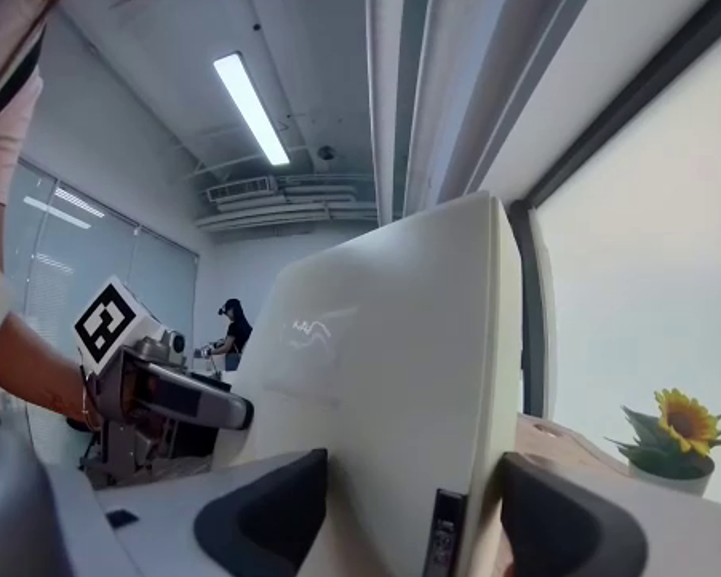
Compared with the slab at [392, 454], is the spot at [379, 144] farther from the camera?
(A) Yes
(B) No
A

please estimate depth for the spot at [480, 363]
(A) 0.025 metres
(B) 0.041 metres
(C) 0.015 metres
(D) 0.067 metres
D

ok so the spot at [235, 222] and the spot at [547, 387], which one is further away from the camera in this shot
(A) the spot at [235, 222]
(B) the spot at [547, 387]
A

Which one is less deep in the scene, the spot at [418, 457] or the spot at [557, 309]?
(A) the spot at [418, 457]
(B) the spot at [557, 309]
A

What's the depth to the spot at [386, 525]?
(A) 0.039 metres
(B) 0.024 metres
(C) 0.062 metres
C

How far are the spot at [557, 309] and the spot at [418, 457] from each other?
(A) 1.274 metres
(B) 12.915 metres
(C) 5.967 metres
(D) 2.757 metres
A

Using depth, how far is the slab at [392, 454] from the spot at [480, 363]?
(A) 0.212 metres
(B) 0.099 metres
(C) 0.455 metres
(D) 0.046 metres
D

